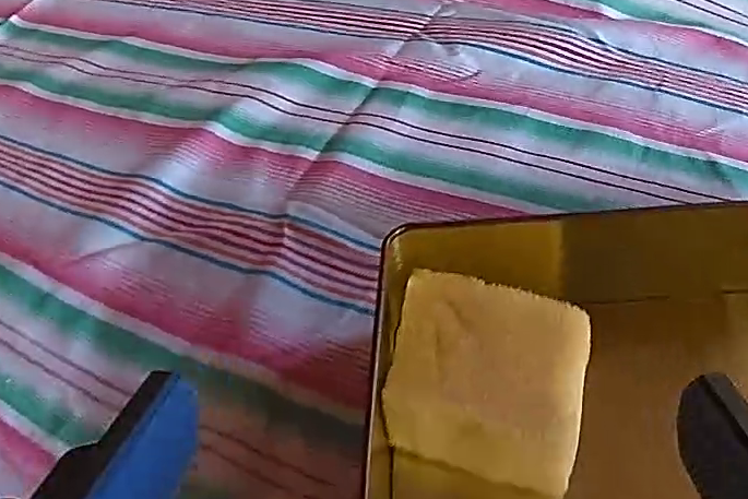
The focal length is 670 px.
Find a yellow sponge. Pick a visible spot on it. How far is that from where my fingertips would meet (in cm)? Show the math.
Where the fingertips would meet: at (436, 366), depth ≈ 13.1 cm
Yellow sponge: at (487, 383), depth ≈ 20.4 cm
Ahead = object depth − fingertip depth = 20.4 − 13.1 = 7.3 cm
Right of the fingertips ≈ 1.6 cm
Down from the fingertips ≈ 2.5 cm
Total distance = √(ahead² + right² + down²) = √(7.3² + 1.6² + 2.5²) = 7.9 cm
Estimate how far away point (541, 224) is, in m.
0.230
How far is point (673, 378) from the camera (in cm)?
23.7
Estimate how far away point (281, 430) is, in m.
0.228
